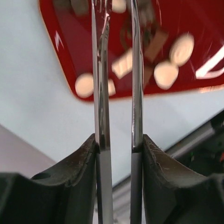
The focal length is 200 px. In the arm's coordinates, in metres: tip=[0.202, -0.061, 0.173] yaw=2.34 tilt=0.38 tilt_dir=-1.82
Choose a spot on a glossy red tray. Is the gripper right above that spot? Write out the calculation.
Glossy red tray: pixel (208, 28)
Going straight down, the gripper lands at: (120, 136)
Gap right in the image: about 0.078 m
Gap up in the image: about 0.051 m
Image right, in the arm's axes = (cos(yaw), sin(yaw)) = (cos(2.34), sin(2.34)) = (-0.696, 0.718)
Image up, in the arm's axes = (-sin(yaw), cos(yaw)) = (-0.718, -0.696)
Move = gap right * image right + gap up * image up = 0.078 * (-0.696, 0.718) + 0.051 * (-0.718, -0.696) = (-0.091, 0.021) m
Goal = tip + move = (0.202, -0.061) + (-0.091, 0.021) = (0.111, -0.040) m
Distance to move = sqrt((-0.091)^2 + 0.021^2) = 0.093 m
Lined up (within 0.02 m)? 0.093 >= 0.02, so no
